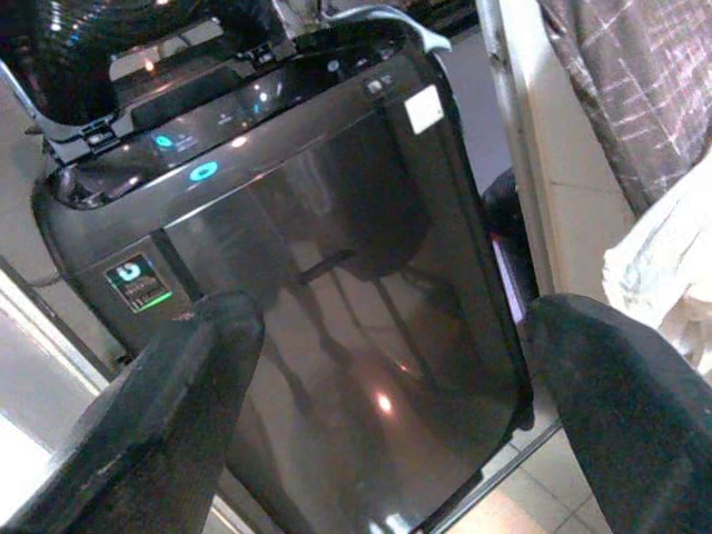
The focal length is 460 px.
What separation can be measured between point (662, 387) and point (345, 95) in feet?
1.825

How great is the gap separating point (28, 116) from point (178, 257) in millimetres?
524

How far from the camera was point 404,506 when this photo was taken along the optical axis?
0.846 m

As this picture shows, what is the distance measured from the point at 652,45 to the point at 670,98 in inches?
1.85

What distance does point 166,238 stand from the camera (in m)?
0.492

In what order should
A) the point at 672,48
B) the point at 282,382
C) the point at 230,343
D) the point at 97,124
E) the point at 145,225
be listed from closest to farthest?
the point at 230,343, the point at 672,48, the point at 145,225, the point at 282,382, the point at 97,124

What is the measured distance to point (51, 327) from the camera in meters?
0.441

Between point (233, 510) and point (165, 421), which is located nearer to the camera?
point (165, 421)

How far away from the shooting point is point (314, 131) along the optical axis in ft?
1.793

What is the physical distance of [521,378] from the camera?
3.061 feet

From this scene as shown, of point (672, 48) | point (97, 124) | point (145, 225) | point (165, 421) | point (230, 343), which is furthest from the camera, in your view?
point (97, 124)

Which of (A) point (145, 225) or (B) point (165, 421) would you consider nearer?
(B) point (165, 421)

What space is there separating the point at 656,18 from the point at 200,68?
0.780 metres

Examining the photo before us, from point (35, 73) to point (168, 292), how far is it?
463 millimetres

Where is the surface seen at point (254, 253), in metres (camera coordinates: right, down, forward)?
(-0.130, -0.020, 0.543)

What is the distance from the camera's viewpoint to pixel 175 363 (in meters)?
0.069

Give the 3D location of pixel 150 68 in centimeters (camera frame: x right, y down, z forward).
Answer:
(-40.6, -38.8, 85.6)

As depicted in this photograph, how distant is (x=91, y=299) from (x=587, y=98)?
53.6cm

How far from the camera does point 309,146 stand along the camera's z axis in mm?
547

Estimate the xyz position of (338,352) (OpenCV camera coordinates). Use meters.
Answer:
(-0.034, 0.119, 0.654)

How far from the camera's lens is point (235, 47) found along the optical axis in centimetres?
89.2

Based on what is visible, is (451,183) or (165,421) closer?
(165,421)

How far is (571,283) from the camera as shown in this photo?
0.803m
